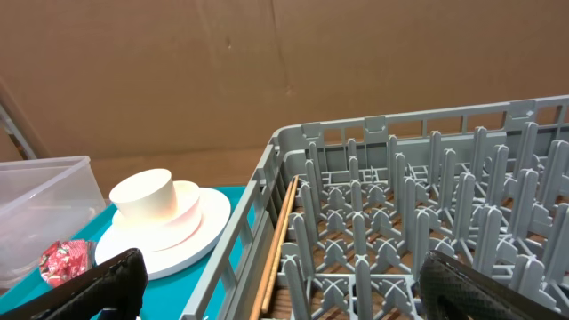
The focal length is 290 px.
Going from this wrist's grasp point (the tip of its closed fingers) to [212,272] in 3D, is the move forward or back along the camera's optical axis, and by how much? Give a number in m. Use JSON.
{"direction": "forward", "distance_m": 0.116}

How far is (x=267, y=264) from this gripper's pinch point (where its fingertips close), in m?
0.23

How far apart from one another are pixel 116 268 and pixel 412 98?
576 millimetres

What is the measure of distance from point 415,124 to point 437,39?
0.562 ft

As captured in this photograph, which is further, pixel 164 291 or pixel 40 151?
pixel 40 151

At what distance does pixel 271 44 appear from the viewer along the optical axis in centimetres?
56.9

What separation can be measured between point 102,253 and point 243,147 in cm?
37.7

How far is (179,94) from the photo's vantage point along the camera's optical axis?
67.1 cm

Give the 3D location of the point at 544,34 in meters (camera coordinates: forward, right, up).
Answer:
(0.459, 0.420, 0.200)

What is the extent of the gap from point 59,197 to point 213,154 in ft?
1.05

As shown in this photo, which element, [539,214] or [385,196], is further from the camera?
[385,196]

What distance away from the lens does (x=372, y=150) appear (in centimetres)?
44.9

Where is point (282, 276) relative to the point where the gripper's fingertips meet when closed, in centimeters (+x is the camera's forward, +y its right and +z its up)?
(21.2, 0.0, -9.1)

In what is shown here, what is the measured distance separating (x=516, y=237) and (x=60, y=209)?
60.2cm

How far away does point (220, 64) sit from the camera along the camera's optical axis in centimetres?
61.2

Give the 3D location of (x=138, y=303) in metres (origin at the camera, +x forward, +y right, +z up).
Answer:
(0.092, -0.046, -0.046)

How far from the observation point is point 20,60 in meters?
0.75

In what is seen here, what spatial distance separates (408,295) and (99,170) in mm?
769

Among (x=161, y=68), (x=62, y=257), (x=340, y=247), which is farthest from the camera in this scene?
(x=161, y=68)

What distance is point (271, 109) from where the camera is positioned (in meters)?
0.63

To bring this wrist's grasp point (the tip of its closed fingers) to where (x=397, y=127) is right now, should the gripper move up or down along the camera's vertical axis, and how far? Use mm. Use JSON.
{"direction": "up", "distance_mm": 84}

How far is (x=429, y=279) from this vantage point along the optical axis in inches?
3.51

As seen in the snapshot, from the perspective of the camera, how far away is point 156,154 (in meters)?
0.77

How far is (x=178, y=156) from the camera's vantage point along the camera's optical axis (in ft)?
2.36

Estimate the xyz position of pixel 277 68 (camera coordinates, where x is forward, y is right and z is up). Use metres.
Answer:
(0.587, -0.009, 0.183)

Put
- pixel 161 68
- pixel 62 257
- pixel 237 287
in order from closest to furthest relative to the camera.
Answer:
pixel 237 287, pixel 62 257, pixel 161 68

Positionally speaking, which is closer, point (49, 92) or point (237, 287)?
point (237, 287)
